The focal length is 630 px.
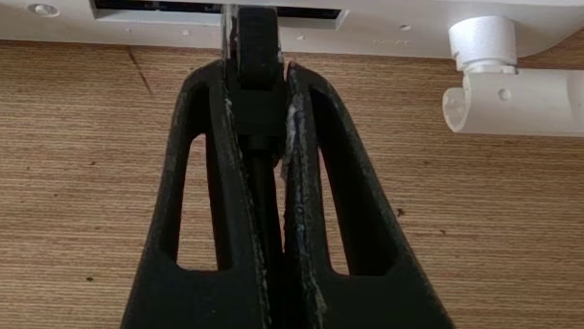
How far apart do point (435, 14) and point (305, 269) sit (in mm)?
74

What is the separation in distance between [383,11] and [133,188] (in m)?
0.068

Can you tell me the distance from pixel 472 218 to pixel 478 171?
11 millimetres

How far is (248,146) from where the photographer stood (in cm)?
11.3

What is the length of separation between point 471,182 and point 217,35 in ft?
0.226

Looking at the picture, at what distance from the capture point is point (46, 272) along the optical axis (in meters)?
0.134

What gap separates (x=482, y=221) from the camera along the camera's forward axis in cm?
15.3

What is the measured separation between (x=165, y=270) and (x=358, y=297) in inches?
0.99

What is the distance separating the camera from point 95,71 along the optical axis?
0.145 m

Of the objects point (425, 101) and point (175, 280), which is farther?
point (425, 101)

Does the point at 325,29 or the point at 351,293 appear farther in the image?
the point at 325,29

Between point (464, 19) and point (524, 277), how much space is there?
0.196 feet

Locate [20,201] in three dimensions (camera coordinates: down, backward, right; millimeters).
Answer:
(9, -136, -62)

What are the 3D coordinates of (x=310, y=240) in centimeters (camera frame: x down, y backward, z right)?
(1.0, -9.0, 0.2)

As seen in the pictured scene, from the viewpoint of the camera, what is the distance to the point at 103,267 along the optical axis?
136mm

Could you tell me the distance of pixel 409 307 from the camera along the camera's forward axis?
83 millimetres

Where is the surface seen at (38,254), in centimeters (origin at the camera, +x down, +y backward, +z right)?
(2.0, -13.5, -5.7)

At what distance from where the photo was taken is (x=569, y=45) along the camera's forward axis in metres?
0.168

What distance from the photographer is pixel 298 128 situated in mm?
109

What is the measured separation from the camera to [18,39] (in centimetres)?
14.3
